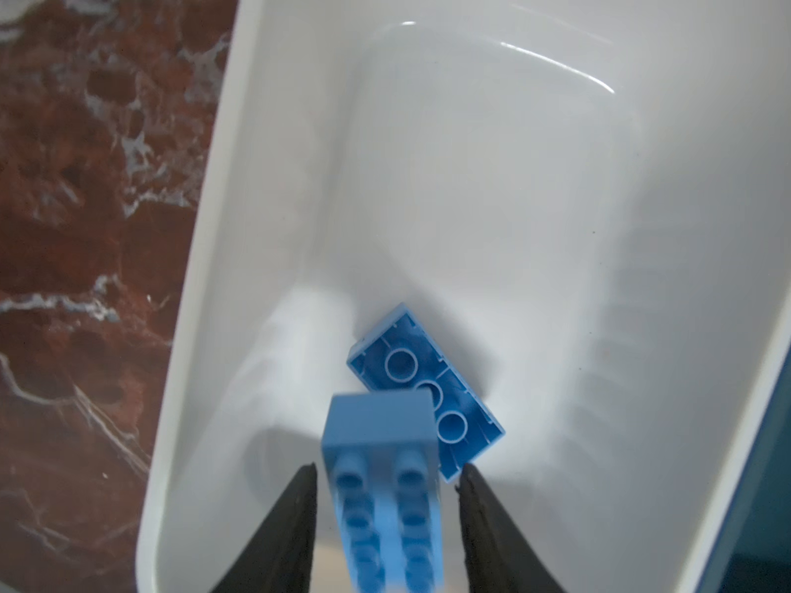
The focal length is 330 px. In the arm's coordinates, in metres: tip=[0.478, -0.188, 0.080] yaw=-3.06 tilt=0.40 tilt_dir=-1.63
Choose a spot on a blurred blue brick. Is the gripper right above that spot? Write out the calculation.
Blurred blue brick: pixel (376, 426)
Where the gripper would land: (386, 482)
Gap right in the image ≈ -0.003 m
Gap up in the image ≈ 0.018 m
Image right, in the arm's axes = (cos(yaw), sin(yaw)) = (cos(-3.06), sin(-3.06)) = (-0.997, -0.082)
Image up, in the arm's axes = (-sin(yaw), cos(yaw)) = (0.082, -0.997)
Move = gap right · image right + gap up · image up = -0.003 · (-0.997, -0.082) + 0.018 · (0.082, -0.997) = (0.004, -0.018) m
New position = tip + move = (0.478, -0.188) + (0.004, -0.018) = (0.482, -0.206) m
Distance to move = √(0.004² + (-0.018)²) = 0.018 m
Lined up (within 0.02 m)? 0.018 < 0.02, so yes
